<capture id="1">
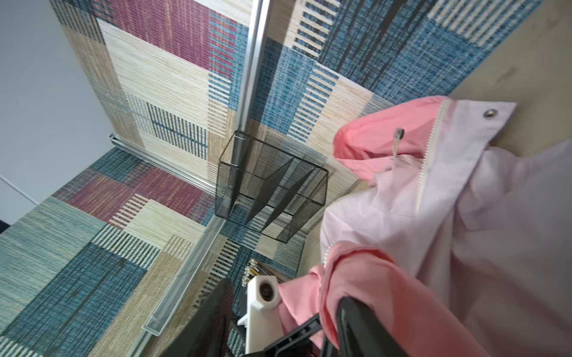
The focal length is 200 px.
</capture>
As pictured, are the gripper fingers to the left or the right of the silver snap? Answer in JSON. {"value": "left"}
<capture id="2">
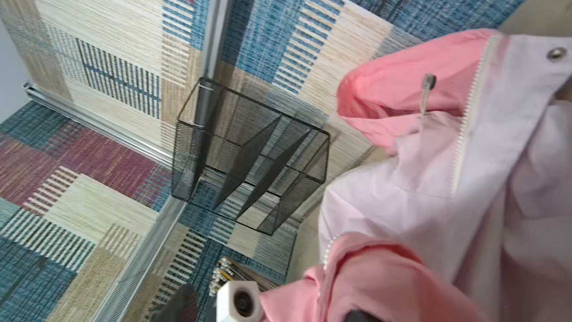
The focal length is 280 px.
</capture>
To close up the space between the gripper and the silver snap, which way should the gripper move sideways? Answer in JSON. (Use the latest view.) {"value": "right"}
